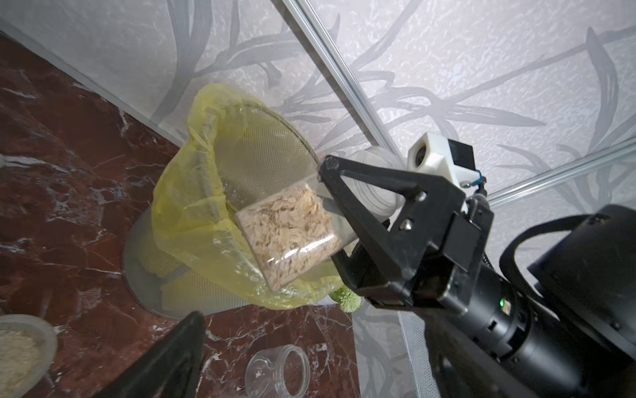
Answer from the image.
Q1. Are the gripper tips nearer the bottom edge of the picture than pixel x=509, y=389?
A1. no

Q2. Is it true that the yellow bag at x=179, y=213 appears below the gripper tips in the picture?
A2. no

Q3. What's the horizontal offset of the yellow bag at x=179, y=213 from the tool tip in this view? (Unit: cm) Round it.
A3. 12cm left

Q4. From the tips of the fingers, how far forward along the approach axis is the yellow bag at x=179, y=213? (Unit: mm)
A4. about 103mm

